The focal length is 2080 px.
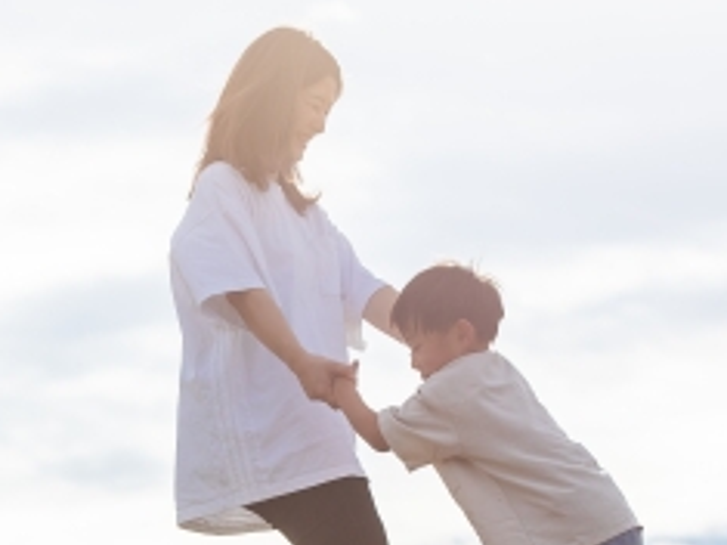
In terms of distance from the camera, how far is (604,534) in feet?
33.7

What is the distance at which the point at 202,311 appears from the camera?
10.4 metres

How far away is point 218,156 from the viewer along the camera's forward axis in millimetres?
10642

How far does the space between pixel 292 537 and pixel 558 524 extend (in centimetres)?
132

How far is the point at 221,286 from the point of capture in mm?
10077

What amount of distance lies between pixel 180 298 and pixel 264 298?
704 mm

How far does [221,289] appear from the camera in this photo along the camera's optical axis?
396 inches

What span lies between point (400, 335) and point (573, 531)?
1.38 metres

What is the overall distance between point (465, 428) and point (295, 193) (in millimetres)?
1600

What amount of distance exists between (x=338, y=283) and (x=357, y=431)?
115cm

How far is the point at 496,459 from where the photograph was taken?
33.8 feet

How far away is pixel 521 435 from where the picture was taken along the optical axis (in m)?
10.3

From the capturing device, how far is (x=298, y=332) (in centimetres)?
1061

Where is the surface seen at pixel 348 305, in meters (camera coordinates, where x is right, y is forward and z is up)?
(-0.08, 11.24, -0.18)

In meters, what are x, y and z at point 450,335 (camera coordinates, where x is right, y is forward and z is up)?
(0.43, 10.36, -0.32)

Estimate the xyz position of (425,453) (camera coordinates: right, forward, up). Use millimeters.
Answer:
(306, 10267, -896)

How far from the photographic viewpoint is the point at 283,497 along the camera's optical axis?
10230mm
